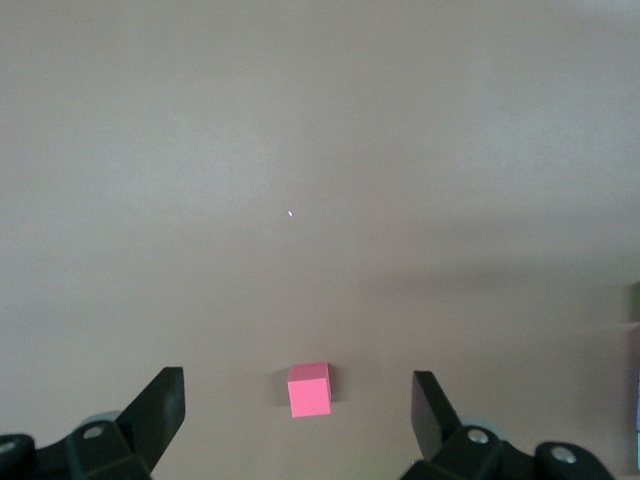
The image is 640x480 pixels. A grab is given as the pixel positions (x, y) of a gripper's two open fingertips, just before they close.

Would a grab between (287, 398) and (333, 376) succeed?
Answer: Yes

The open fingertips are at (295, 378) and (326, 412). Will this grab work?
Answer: No

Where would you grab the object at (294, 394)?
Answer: [[286, 390], [335, 385]]

